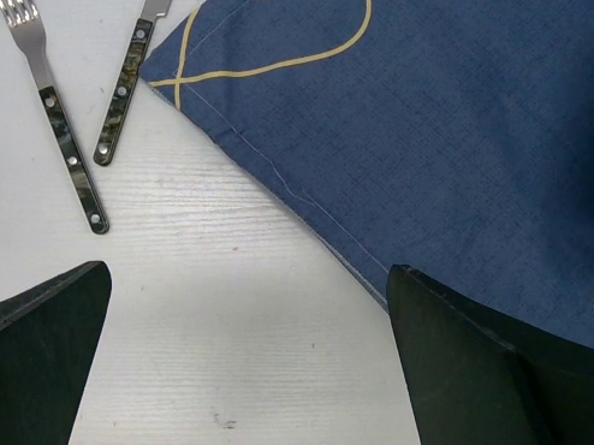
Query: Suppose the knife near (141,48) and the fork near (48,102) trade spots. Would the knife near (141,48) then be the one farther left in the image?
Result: yes
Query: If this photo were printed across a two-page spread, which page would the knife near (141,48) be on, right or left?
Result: left
